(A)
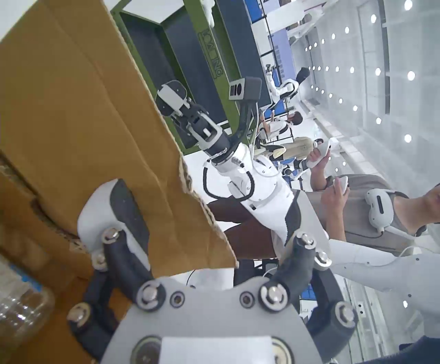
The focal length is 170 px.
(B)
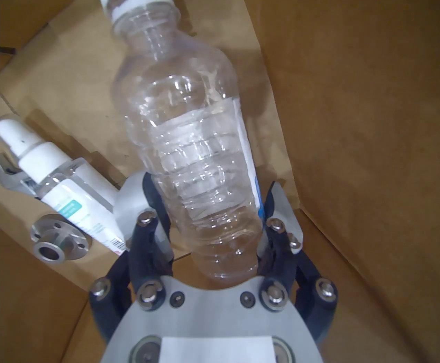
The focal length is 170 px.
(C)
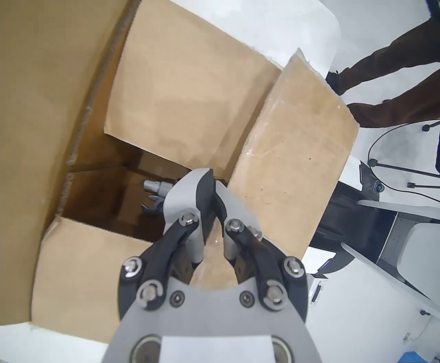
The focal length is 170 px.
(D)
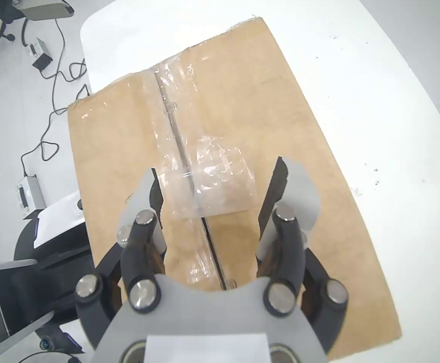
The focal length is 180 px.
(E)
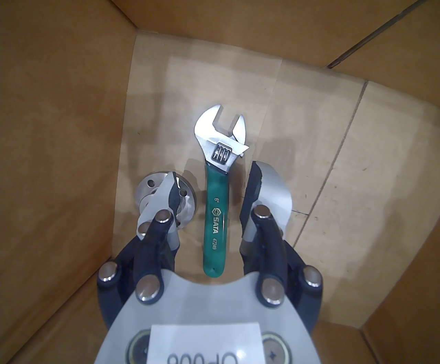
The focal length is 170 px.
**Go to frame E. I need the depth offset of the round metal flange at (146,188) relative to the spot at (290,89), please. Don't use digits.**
three centimetres

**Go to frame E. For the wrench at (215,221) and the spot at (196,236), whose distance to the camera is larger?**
the spot at (196,236)

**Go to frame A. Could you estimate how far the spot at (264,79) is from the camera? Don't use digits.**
one hundred centimetres

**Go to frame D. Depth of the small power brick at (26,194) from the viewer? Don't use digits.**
one hundred three centimetres

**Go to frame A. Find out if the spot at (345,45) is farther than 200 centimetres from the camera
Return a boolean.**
true

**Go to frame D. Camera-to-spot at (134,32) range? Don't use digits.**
thirty-eight centimetres

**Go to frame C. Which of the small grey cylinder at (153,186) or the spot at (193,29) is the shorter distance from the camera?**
the spot at (193,29)

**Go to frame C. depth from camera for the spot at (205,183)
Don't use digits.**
eleven centimetres

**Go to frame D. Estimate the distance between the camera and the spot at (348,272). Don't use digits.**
fourteen centimetres

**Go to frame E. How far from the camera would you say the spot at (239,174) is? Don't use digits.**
fourteen centimetres

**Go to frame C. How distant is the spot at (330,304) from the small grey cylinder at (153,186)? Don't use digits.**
one hundred seventy-four centimetres

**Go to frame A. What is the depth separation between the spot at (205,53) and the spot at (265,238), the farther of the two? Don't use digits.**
eleven centimetres

